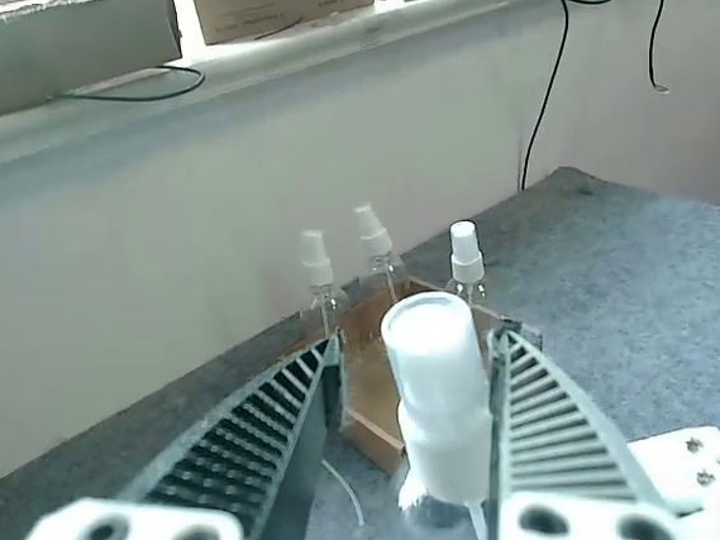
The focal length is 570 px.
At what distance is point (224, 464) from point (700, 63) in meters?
0.991

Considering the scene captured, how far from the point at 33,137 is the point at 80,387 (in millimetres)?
223

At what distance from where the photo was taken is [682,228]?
0.590 meters

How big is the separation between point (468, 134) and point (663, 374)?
0.345 meters

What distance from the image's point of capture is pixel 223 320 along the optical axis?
0.569 meters

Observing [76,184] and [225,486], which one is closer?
[225,486]

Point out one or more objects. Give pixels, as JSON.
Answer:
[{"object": "capped bottles", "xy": [373, 245]}]

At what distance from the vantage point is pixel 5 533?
433mm

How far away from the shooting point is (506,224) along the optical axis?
67.0 centimetres

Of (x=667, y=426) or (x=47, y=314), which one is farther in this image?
(x=47, y=314)

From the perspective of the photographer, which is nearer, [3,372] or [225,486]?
[225,486]

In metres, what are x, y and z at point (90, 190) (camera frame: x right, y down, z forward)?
(-0.214, -0.063, 0.457)

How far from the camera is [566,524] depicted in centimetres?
7.7

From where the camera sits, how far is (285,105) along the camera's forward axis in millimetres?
520

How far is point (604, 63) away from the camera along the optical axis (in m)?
0.739

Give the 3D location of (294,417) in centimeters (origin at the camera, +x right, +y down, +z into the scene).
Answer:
(-1.2, 2.7, 10.7)

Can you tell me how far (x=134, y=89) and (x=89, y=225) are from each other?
0.116 metres

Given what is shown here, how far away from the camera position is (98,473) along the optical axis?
471mm
